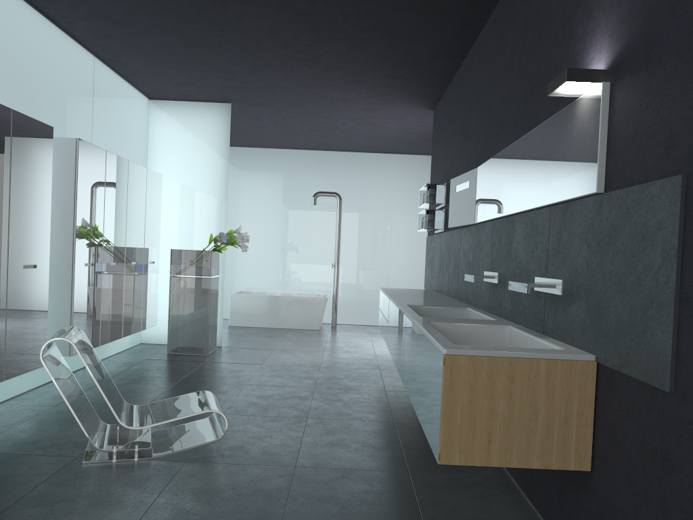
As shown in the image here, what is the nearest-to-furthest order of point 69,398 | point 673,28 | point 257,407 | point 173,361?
point 673,28
point 69,398
point 257,407
point 173,361

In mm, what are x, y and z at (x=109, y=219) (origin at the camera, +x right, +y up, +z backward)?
(-2731, 614, -6907)

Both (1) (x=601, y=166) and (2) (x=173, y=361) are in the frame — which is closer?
(1) (x=601, y=166)

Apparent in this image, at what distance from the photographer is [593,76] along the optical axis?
2.93 meters

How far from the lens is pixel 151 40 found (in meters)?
6.64

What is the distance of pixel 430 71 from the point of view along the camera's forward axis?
7.28 m

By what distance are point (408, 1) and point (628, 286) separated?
377 cm

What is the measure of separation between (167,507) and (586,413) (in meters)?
2.38

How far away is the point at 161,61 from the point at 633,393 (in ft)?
22.1

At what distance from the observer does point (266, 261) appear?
43.1 ft

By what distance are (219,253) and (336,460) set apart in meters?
5.23

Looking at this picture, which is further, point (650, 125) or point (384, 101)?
point (384, 101)

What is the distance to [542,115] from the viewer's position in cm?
390

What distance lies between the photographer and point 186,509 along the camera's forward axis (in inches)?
137

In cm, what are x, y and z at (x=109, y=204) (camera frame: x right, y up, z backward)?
(-272, 79, -691)

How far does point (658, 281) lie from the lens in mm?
2319

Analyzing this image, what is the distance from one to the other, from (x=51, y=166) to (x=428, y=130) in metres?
6.74

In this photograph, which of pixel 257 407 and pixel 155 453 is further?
pixel 257 407

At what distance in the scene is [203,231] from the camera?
9.29m

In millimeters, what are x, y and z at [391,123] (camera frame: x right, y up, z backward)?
(765, 2541, -10200)

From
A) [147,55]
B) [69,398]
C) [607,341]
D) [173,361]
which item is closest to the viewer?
[607,341]

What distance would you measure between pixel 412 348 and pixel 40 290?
137 inches

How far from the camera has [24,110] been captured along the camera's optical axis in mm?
5756
